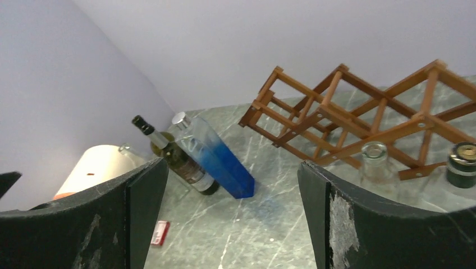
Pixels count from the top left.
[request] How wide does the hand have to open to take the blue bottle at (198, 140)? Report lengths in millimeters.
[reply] It measures about 74 mm.
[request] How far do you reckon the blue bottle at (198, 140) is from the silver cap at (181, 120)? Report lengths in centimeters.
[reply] About 5.6 cm.
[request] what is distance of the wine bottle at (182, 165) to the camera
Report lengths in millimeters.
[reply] Roughly 638 mm from the viewpoint.
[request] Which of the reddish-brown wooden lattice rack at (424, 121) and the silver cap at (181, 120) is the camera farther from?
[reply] The silver cap lies farther out.
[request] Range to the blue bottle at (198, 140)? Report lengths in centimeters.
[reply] 51.0 cm or so.
